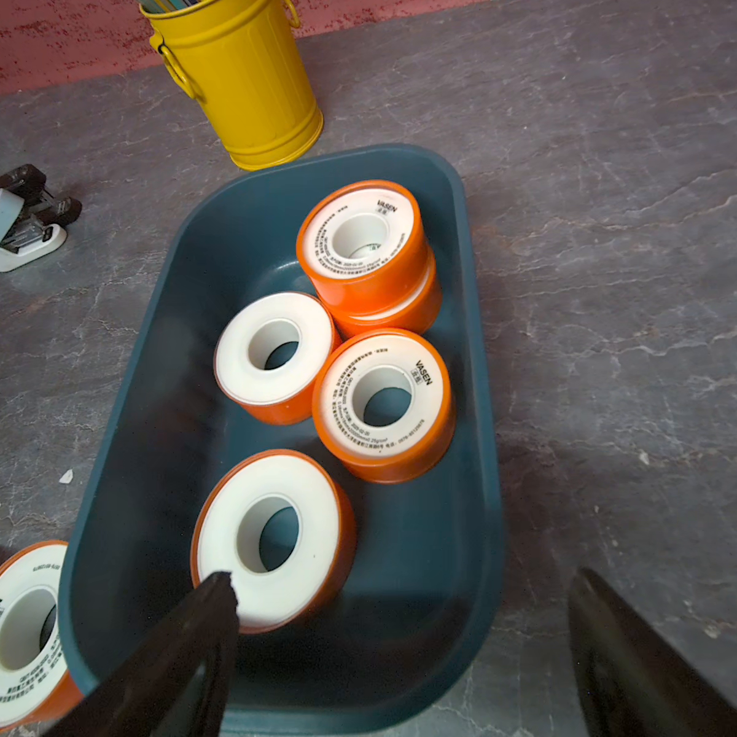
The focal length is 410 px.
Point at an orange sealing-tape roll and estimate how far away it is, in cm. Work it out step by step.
Pixel: (384, 359)
Endpoints: (369, 331), (397, 482)
Size in the image = sqrt((397 - 369)**2 + (482 - 331)**2) = 154 px
Real size ~ 7.4 cm
Distance from the camera = focal length * real size / size in the image = 410 * 7.4 / 154 = 19.7 cm
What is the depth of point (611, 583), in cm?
17.2
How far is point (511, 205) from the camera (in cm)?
28.2
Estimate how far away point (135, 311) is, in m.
0.313
